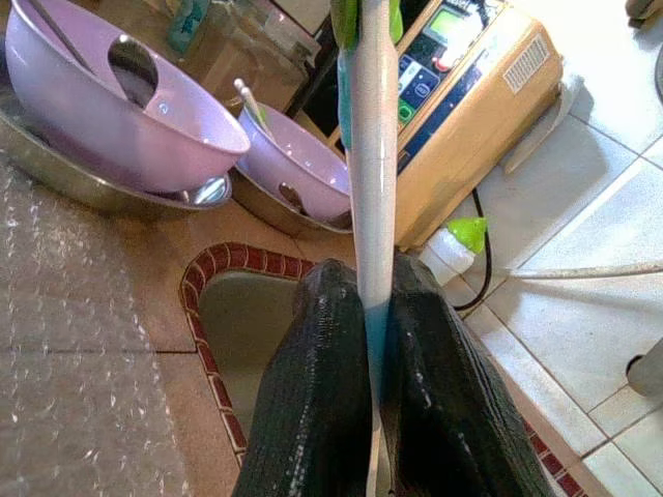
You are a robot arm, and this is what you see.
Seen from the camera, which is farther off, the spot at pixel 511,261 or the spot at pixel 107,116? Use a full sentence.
Measured from the camera, the farther of the spot at pixel 511,261 and the spot at pixel 107,116 is the spot at pixel 511,261.
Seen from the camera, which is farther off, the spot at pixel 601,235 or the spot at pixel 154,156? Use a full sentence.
Measured from the camera, the farther of the spot at pixel 601,235 and the spot at pixel 154,156 is the spot at pixel 601,235.
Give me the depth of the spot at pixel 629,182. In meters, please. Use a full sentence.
By my estimate, the spot at pixel 629,182 is 0.460 metres from the camera.
